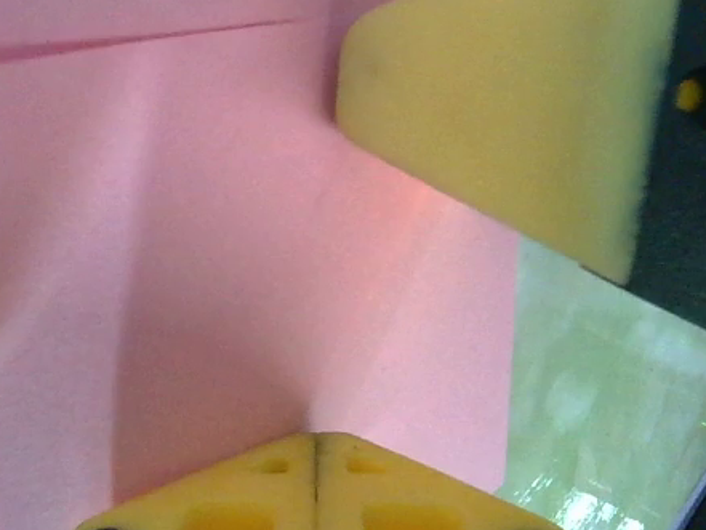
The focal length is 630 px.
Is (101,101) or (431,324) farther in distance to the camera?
(431,324)

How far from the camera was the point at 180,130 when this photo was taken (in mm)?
67

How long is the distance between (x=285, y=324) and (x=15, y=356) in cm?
3.5

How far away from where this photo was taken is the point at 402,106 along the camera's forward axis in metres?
0.071

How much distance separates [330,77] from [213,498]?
0.174 feet

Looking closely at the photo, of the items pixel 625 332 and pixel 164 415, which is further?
pixel 625 332

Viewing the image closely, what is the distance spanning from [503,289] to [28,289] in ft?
0.289

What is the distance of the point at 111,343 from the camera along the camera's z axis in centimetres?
6.8

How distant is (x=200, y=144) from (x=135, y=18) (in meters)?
0.015

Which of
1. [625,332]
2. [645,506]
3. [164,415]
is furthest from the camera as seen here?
[645,506]

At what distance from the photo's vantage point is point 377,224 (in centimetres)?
9.4

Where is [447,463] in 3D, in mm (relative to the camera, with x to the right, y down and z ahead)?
(18, 38, 125)

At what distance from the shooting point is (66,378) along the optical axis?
6.6 cm

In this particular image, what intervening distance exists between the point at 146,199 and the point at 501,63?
39mm

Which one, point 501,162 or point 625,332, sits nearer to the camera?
point 501,162

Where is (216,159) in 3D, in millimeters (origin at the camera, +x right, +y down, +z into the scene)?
(-16, -12, 72)

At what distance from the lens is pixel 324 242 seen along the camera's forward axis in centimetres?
8.7

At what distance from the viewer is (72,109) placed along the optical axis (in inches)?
2.31

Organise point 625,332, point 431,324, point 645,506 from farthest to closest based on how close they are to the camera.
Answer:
1. point 645,506
2. point 625,332
3. point 431,324

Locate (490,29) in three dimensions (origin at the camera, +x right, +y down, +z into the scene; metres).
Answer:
(0.014, -0.023, 0.062)

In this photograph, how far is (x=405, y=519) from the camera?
0.241 ft

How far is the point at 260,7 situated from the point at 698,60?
0.045m

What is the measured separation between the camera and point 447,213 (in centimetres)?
10.5
